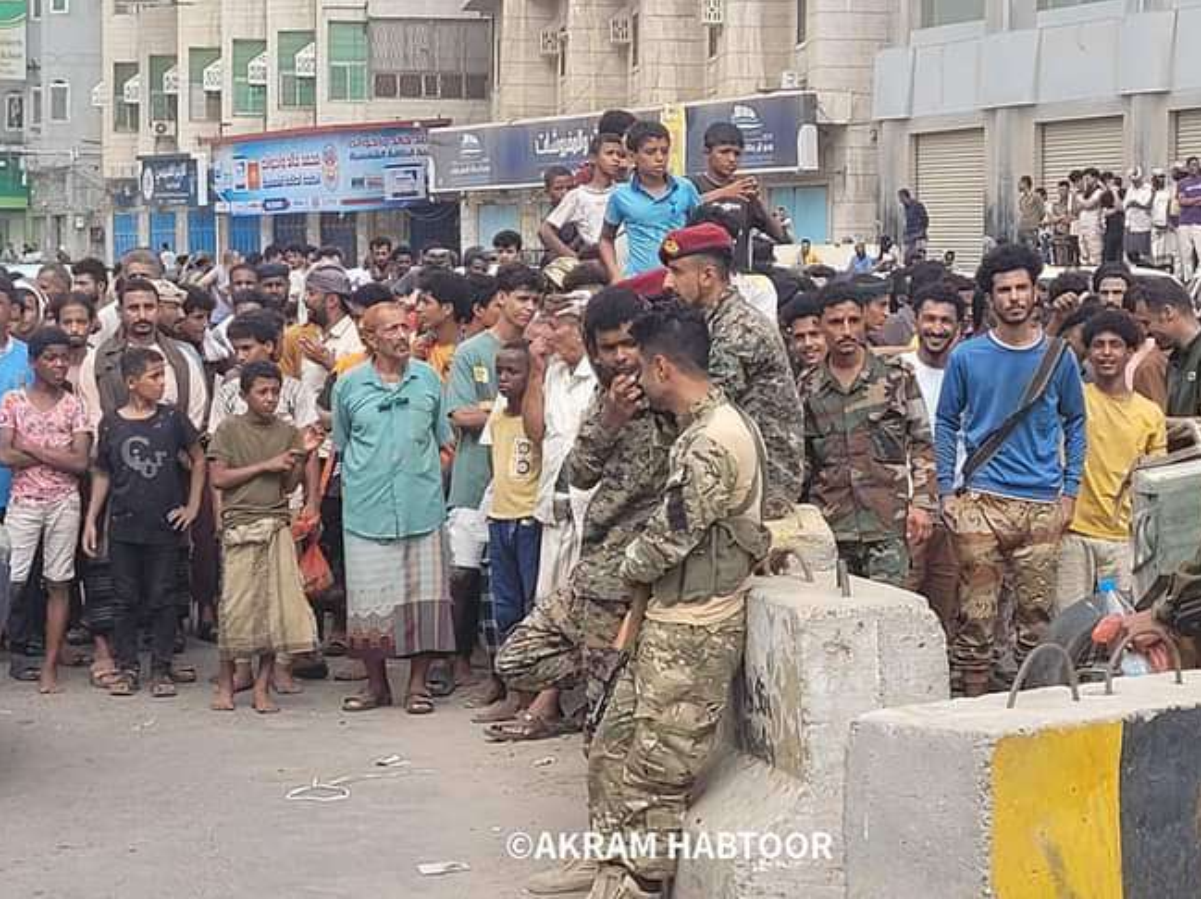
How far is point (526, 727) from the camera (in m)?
9.797
